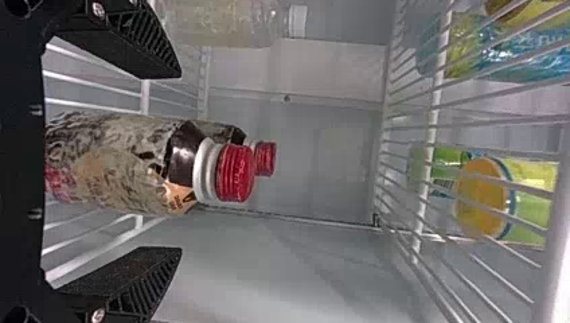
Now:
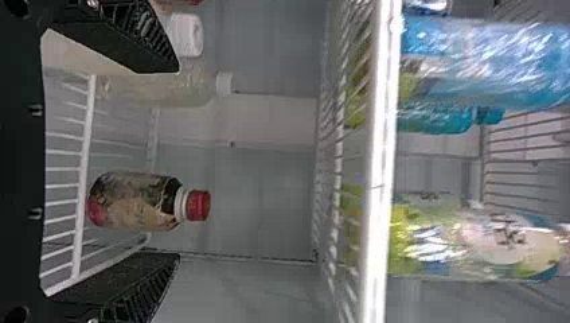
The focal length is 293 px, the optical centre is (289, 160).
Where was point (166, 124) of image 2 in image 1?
[216, 73]
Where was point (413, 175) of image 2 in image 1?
[489, 138]
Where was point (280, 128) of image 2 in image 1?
[342, 80]
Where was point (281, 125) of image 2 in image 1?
[343, 77]
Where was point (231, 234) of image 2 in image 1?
[284, 194]
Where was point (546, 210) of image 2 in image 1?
out of view
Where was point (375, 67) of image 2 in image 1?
out of view
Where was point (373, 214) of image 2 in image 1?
out of view
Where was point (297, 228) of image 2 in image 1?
[356, 190]
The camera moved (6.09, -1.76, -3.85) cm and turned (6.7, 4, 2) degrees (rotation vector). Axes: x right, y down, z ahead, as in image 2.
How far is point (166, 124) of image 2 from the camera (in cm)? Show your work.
Same point in image 1: (216, 73)
Lens distortion: small
With the camera's turn undone = (216, 73) rotated by (-6.7, -4, -2) degrees = (194, 111)
Shift in x = 194 - 166 = 28 px
Pixels from centre = 194 - 289 = -95 px
Depth = (focal length * move right - pixels from centre * move ahead) / shift = (293 * 6.09 - (-95) * (-3.85)) / 28 = (1784.37 - 365.75) / 28 = 1418.62 / 28 = 50.7 cm
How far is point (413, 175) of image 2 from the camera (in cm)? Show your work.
Same point in image 1: (489, 138)
Lens distortion: small
With the camera's turn undone = (489, 138) rotated by (-6.7, -4, -2) degrees = (460, 166)
Shift in x = 460 - 413 = 47 px
Pixels from centre = 460 - 289 = 171 px
Depth = (focal length * move right - pixels from centre * move ahead) / shift = (293 * 6.09 - 171 * (-3.85)) / 47 = (1784.37 - (-658.35)) / 47 = 2442.72 / 47 = 52.0 cm
